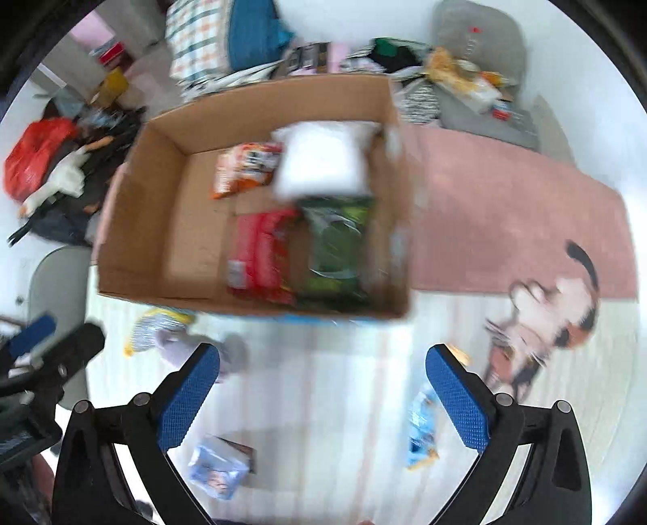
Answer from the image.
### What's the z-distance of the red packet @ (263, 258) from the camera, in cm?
about 24.4cm

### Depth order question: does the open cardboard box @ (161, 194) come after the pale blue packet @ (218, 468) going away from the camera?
yes

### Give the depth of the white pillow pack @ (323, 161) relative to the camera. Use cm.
about 23.3cm

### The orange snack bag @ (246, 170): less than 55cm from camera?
yes

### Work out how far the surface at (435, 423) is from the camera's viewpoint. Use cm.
about 23.0cm

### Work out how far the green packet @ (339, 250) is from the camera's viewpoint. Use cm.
about 22.1cm

